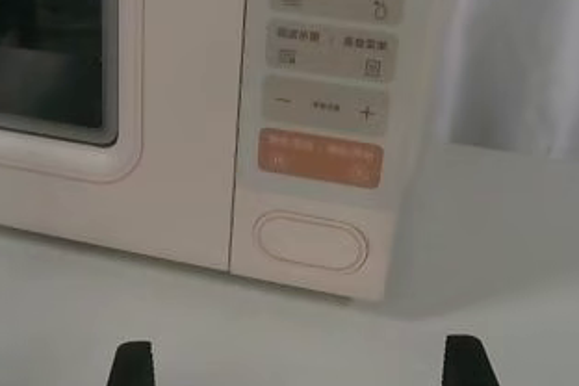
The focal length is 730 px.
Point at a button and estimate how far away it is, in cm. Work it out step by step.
Pixel: (292, 238)
Opposite edges: (255, 231), (367, 251)
Span in pixels = sqrt((367 - 255)**2 + (251 - 231)**2) = 114 px
True span ~ 5.6 cm
Depth = focal length * true span / span in pixels = 730 * 5.6 / 114 = 35.9 cm
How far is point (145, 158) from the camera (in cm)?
36.9
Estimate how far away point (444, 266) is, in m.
0.428
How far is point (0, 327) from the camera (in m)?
0.350
